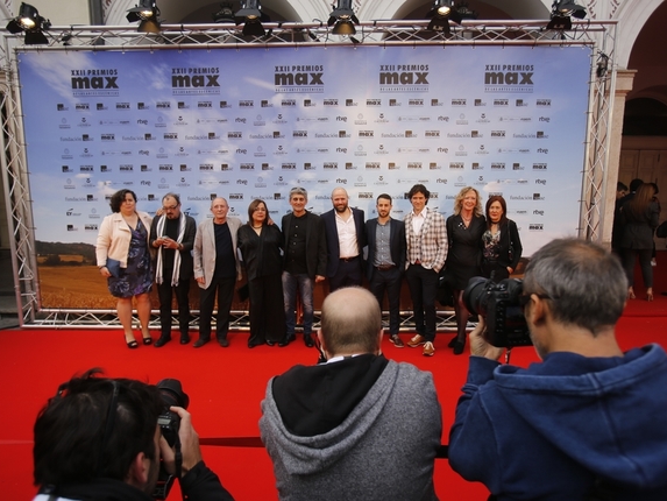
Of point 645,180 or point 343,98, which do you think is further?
point 645,180

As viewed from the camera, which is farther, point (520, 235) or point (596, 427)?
point (520, 235)

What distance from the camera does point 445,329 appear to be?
486cm

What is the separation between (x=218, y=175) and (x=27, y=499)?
11.4 ft

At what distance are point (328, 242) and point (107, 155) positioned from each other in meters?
2.89

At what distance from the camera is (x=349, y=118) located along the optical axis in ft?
15.6

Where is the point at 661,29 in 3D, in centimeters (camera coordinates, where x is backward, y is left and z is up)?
(-809, -651, 437)

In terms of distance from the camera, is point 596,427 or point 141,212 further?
point 141,212

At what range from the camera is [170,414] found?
107cm

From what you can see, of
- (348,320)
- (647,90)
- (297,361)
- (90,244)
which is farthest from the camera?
(647,90)

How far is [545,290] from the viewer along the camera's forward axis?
0.96 metres

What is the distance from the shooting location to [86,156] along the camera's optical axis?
4.98 metres

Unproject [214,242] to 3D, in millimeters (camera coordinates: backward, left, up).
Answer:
(-4443, 1275, 81)

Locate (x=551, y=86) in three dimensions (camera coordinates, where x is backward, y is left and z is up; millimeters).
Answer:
(-4629, -2463, 1850)

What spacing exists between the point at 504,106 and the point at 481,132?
0.38m

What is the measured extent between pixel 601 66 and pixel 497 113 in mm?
1253

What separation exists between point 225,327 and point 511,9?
19.6 feet

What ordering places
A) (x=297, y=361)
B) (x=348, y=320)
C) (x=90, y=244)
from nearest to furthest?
(x=348, y=320) < (x=297, y=361) < (x=90, y=244)

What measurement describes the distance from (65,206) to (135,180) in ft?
3.12

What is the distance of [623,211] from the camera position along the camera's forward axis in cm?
583

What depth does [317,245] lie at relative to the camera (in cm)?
441

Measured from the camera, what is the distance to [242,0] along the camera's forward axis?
442 cm

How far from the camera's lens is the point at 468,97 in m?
4.68
